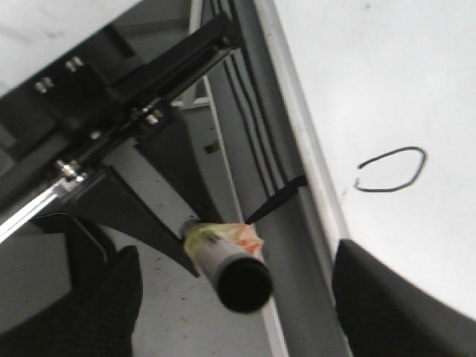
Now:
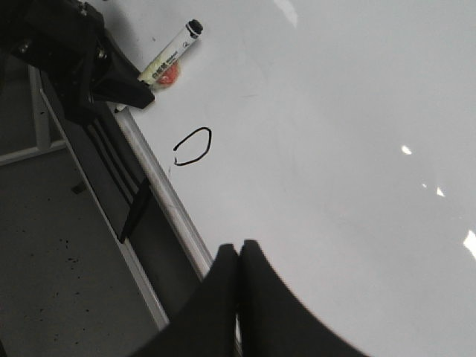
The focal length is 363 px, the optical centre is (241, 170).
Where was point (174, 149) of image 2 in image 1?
[358, 167]
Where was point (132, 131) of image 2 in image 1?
[304, 129]
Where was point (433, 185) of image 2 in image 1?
out of view
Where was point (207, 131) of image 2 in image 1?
[418, 153]
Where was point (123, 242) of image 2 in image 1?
[248, 224]
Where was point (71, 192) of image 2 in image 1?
[202, 150]
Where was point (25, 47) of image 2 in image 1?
moved
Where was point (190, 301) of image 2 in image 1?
on the gripper
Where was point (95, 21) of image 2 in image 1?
moved
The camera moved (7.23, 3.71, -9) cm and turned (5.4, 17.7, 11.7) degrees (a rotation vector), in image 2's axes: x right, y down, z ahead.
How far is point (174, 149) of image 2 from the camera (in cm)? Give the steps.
Same point in image 1: (358, 167)
Lens distortion: small
Without the rotation = (358, 167) rotated by (-5.4, -17.7, -11.7) degrees = (243, 189)
Disparity in x = 243 − 174 = 69 px
Pixels from centre = 243 − 241 = 2 px
Depth = (focal length × move right − pixels from centre × move ahead) ÷ disparity = (363 × 7.23 − 2 × (-9)) ÷ 69 = (2624.49 − (-18)) ÷ 69 = 2642.49 ÷ 69 = 38.3 cm
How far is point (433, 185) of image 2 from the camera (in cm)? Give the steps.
Same point in image 1: out of view, so can't triangulate
Depth by eye ≈ 27.8 cm
